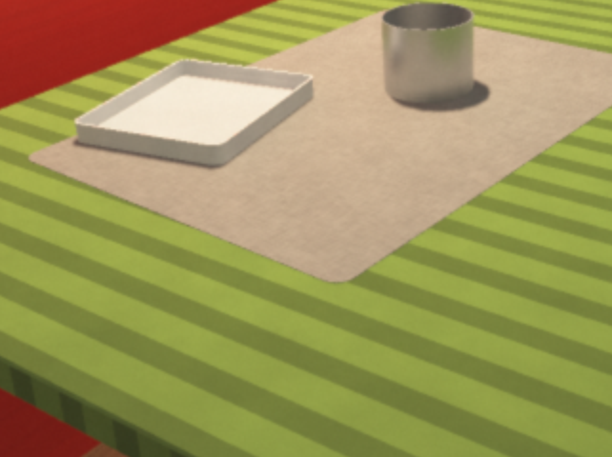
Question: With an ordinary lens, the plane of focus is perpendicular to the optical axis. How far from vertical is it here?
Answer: 29 deg

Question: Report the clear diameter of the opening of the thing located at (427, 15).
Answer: 9.4 centimeters

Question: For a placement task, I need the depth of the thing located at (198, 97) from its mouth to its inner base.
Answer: 1.8 centimeters

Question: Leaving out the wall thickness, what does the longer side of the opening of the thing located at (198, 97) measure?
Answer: 18.9 centimeters

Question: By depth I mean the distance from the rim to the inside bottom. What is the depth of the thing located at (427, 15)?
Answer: 7.6 centimeters

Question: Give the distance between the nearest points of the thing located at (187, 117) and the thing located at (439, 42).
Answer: 7.6 centimeters

